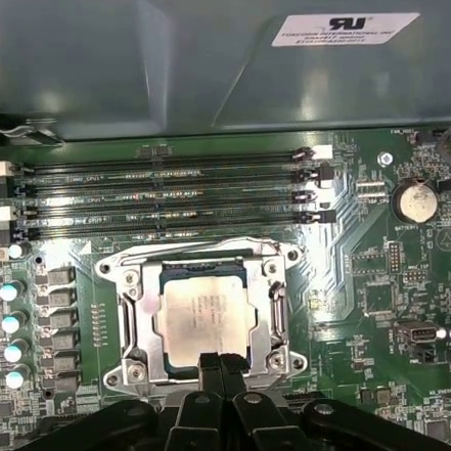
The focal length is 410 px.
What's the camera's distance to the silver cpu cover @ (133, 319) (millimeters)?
196 millimeters
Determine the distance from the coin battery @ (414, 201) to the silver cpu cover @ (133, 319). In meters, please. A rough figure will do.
0.15 meters
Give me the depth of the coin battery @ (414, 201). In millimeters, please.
205 millimeters
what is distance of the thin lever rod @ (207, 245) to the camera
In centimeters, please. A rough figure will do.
20 centimeters
